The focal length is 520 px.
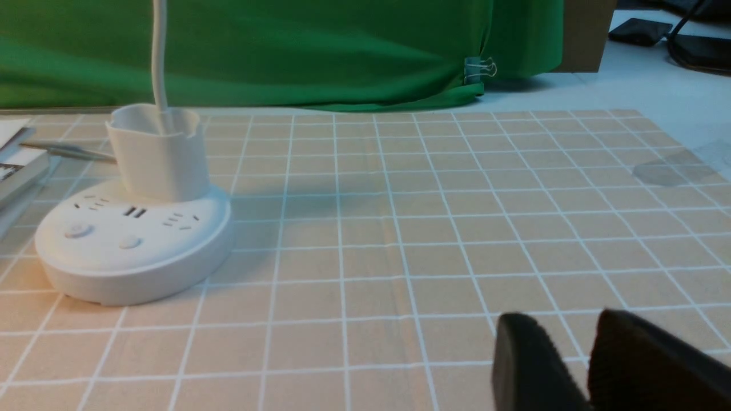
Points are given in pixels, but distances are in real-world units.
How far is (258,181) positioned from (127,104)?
0.242m

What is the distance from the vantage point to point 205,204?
0.382 meters

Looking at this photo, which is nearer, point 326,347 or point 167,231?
point 326,347

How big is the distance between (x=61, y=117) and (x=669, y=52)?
89.7 cm

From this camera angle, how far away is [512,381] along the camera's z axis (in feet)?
0.286

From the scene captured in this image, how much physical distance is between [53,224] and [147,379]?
0.480 ft

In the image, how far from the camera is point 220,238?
361 millimetres

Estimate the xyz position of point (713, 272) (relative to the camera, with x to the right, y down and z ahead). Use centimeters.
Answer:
(25.0, 4.3, 38.7)

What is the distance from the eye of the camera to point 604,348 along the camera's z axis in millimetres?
101

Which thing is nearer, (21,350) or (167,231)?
(21,350)

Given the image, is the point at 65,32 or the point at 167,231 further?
the point at 65,32

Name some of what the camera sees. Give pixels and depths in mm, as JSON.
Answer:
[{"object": "binder clip", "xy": [478, 69], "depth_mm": 658}]

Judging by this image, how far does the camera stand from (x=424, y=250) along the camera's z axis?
399 millimetres

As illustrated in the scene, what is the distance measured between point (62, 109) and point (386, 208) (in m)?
0.412

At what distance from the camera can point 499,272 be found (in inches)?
14.96

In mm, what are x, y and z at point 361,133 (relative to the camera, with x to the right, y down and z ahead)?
(-17, -90, 573)

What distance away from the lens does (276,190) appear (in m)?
0.466

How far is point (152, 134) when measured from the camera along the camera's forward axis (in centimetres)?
35.6
